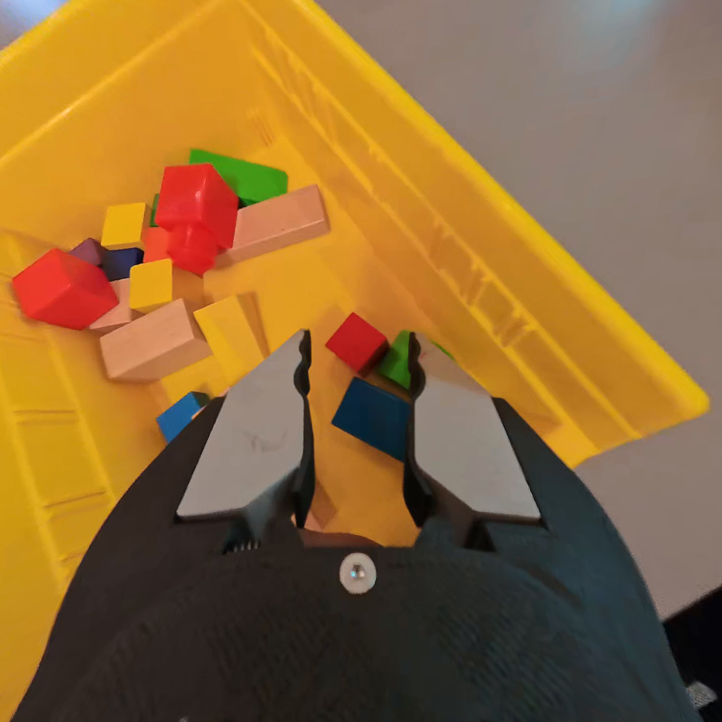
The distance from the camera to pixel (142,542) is 2.2 in.
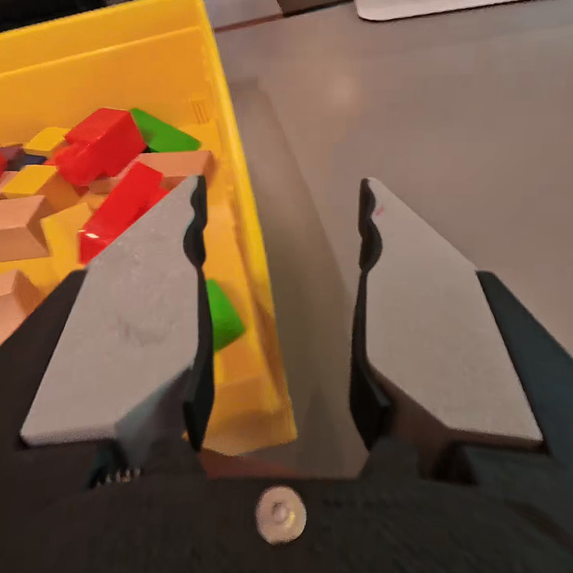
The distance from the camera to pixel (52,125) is 13.4 in.
